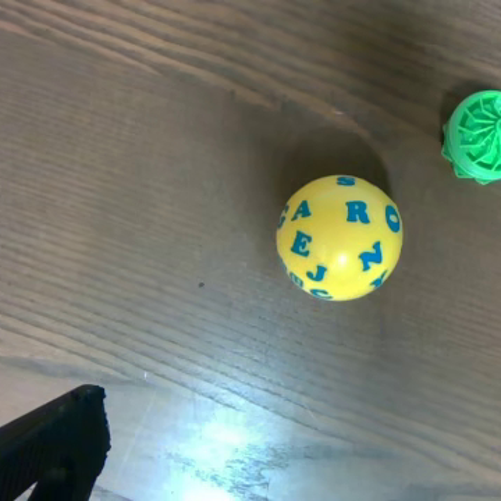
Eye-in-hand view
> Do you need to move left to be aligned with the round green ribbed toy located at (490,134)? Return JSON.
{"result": false}
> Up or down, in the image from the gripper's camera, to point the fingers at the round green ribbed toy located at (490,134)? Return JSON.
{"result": "up"}
